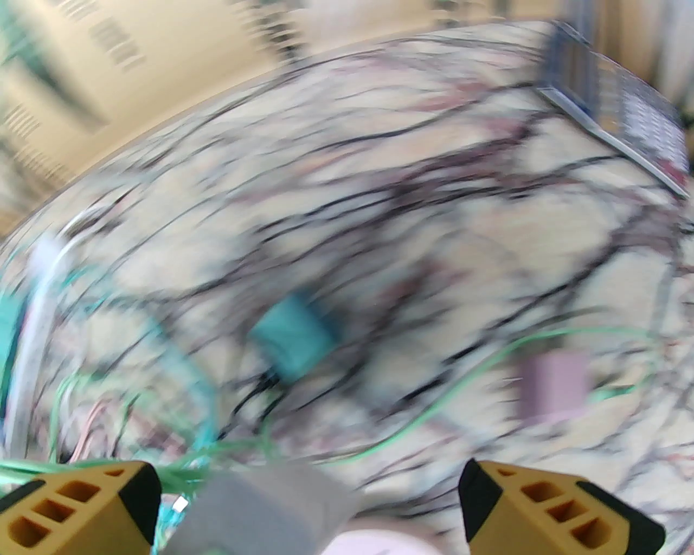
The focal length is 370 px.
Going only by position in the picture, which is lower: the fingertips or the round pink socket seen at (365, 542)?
The round pink socket seen at (365, 542)
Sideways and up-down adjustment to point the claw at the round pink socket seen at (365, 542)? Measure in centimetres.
Right 2.6 cm, down 11.4 cm
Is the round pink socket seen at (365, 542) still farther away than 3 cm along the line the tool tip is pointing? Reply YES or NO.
NO
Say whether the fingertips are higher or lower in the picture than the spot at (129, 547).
Higher
